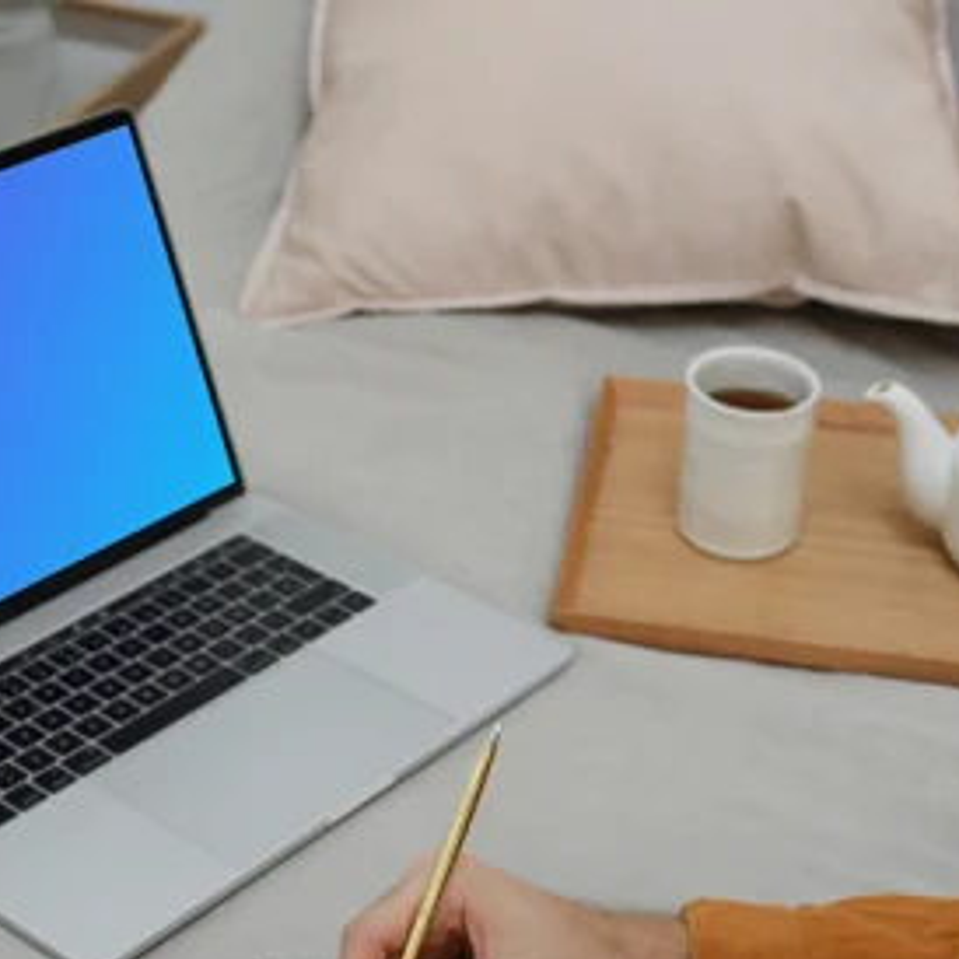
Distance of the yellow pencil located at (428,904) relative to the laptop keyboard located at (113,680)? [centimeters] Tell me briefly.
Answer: Around 29 cm.
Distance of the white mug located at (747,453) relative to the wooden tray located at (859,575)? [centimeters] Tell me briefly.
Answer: Around 9 cm.
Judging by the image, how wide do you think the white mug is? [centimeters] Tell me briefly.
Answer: 7 cm
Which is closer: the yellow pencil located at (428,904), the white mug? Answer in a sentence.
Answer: The yellow pencil is closer to the camera.
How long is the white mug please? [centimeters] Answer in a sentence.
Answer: I make the white mug about 11 cm.
